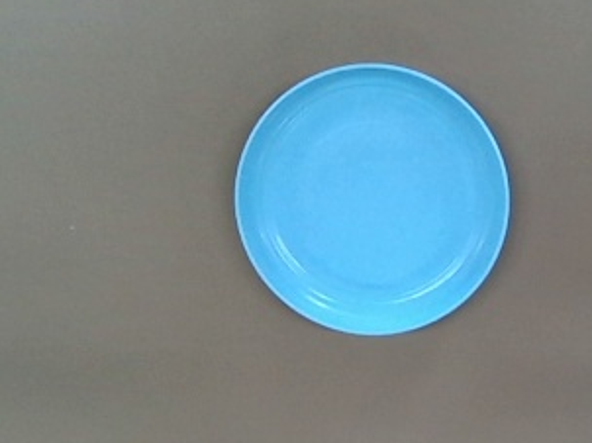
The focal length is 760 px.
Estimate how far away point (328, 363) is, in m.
0.61
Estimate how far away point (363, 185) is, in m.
0.56
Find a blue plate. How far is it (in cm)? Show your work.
Position in the image: (373, 191)
Edges: (236, 199), (508, 199)
Span in the image = 508 - 236 = 272 px
True span ≈ 20.0 cm
Distance = focal length × true span / span in the image = 760 × 20.0 / 272 = 55.9 cm
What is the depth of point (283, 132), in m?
0.55
